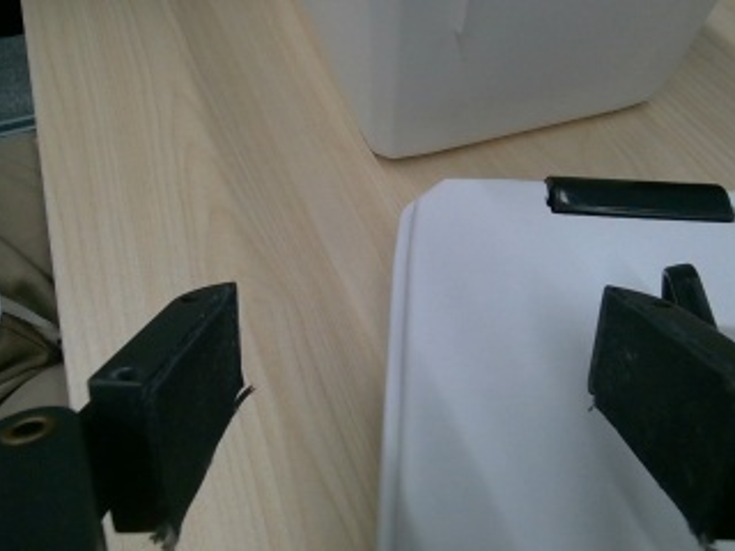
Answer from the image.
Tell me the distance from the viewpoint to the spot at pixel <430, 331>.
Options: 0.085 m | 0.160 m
0.160 m
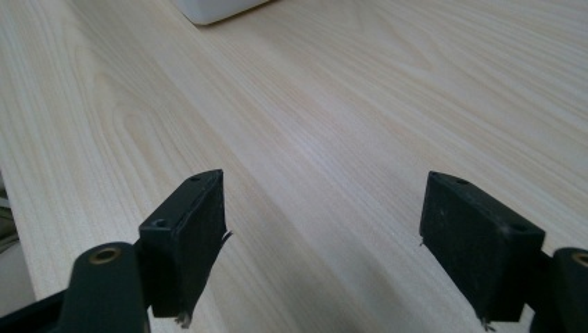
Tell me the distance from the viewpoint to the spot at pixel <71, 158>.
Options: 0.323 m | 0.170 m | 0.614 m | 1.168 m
0.170 m
